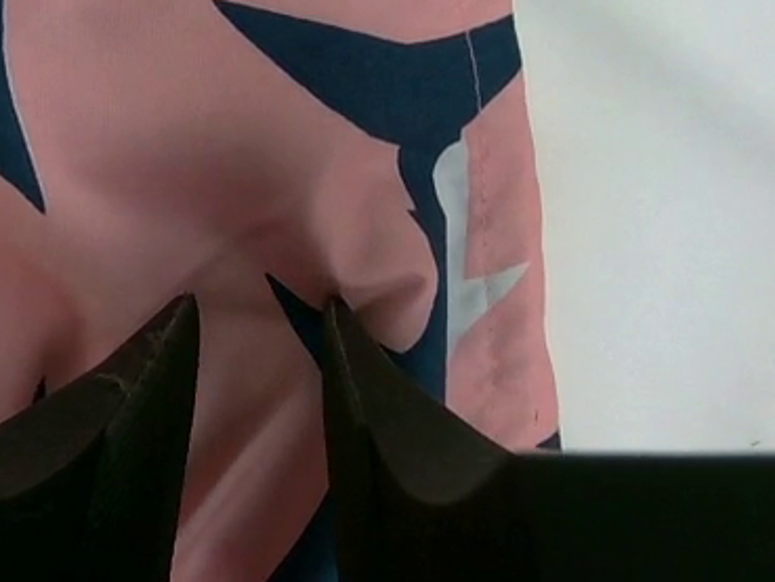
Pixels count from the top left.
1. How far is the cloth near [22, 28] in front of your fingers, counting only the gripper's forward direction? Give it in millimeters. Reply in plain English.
Along where the gripper points, the separation between its tips and the cloth near [22, 28] is 26 millimeters.
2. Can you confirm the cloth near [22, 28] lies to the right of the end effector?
no
